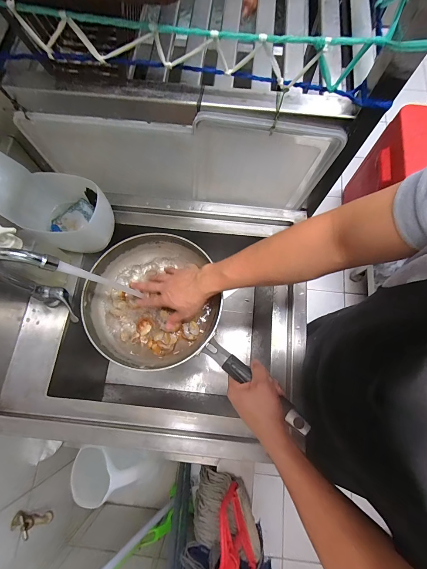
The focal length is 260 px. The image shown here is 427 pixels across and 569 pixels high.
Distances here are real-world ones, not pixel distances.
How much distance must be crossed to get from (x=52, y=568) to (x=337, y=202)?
6.807 feet

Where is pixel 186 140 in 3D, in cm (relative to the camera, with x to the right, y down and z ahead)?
(-4.9, -26.1, 47.1)

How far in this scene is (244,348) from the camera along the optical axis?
890 mm

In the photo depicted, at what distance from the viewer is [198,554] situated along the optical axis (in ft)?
2.088

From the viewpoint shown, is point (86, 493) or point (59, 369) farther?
point (59, 369)

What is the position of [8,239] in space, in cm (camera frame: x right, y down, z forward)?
(-35.5, -7.8, 45.2)

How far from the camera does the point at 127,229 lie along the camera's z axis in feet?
2.118

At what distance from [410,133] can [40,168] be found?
141.0 cm

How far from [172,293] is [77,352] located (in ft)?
1.580

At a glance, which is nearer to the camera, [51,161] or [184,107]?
[184,107]

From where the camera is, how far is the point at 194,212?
63.5 cm

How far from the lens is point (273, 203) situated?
628 mm

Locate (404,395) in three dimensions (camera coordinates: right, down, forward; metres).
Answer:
(0.167, 0.097, 0.229)

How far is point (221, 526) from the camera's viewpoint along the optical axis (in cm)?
60.3

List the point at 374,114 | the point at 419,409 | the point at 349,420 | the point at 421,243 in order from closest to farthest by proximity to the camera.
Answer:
the point at 419,409, the point at 421,243, the point at 349,420, the point at 374,114

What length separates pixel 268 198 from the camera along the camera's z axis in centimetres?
61.7

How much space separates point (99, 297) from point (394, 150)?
136.8 centimetres

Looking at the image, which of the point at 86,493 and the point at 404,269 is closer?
the point at 404,269

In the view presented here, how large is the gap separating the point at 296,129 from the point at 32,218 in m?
0.576

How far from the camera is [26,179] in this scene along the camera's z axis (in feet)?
1.744

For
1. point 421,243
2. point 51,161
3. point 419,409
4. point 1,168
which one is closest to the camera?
point 419,409

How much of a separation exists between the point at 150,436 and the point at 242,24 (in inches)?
47.07

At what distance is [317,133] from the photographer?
0.421 m
